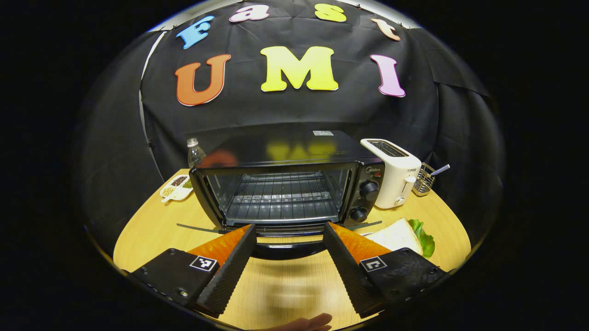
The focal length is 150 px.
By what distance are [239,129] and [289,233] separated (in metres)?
0.525

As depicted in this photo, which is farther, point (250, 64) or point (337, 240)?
point (250, 64)

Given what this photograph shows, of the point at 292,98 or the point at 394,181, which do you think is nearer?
the point at 394,181

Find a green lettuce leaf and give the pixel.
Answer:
[424, 239]

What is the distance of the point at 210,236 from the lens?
0.892 feet

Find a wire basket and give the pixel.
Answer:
[424,180]

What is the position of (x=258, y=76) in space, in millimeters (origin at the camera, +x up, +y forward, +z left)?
(446, 499, 143)

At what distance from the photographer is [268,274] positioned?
0.197 meters

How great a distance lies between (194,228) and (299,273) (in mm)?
281

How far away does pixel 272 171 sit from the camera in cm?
20.0

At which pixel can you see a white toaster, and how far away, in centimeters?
(394, 174), 26.8 centimeters

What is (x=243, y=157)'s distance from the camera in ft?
0.735

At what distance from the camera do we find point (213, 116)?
555 millimetres

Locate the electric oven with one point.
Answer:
(285, 183)

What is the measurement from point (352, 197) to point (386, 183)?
0.131 m

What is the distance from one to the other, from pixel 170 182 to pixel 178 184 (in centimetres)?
4.5

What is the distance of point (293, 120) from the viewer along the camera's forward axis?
594mm

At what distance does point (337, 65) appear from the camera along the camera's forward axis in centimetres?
48.0

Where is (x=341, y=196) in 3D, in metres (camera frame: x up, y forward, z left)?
(-0.059, 0.258, -0.091)

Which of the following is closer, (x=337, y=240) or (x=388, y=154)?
(x=337, y=240)

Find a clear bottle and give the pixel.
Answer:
(195,152)

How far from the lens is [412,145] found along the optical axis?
61.8 cm

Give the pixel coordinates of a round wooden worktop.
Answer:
(285,294)
